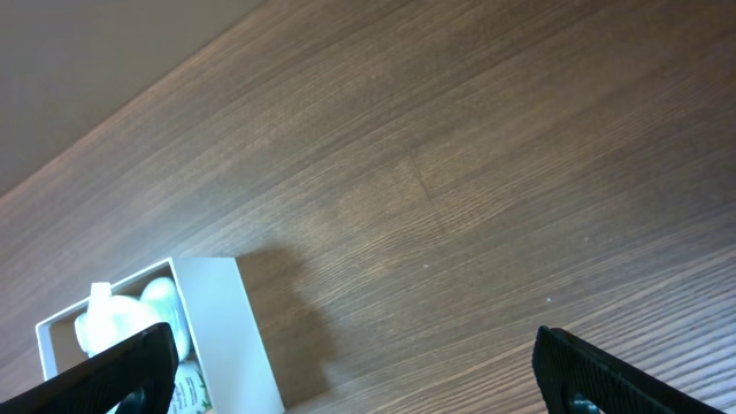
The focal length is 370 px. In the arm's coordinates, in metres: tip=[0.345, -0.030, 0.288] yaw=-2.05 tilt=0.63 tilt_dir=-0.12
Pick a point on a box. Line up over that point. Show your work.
Box: pixel (228, 352)
Spot straight below the gripper: (438, 284)
Error right in the picture ≈ -0.202 m
Error up in the picture ≈ -0.068 m
Picture right, in the arm's axes = (cos(yaw), sin(yaw)) = (cos(-2.05), sin(-2.05)) = (-0.461, -0.887)
Picture up, in the arm's axes = (-sin(yaw), cos(yaw)) = (0.887, -0.461)
Move = error right × picture right + error up × picture up = -0.202 × (-0.461, -0.887) + (-0.068) × (0.887, -0.461) = (0.033, 0.211) m
Goal = tip + move = (0.345, -0.030) + (0.033, 0.211) = (0.378, 0.181) m
Distance to move = √(0.033² + 0.211²) = 0.214 m
Lined up before moving (within 0.02 m)? 0.214 ≥ 0.02, so no
